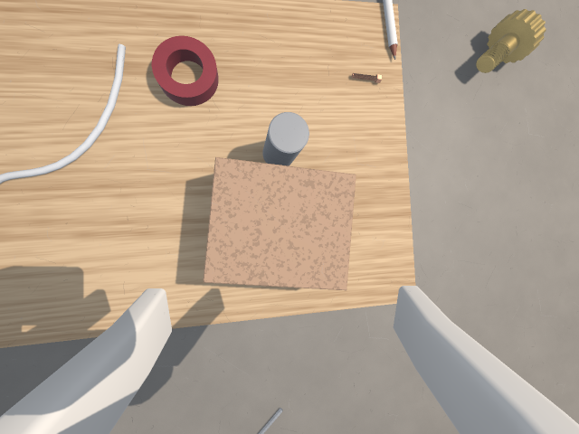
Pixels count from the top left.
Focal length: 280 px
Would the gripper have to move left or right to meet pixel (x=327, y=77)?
right
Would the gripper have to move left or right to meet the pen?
right
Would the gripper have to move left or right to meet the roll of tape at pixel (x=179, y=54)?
left
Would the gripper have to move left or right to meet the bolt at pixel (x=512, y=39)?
right
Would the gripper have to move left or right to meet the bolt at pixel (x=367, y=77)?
right
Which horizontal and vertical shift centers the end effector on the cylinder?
right: 2 millimeters; up: 61 millimeters
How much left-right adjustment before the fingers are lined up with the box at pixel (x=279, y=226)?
left: 3 millimeters
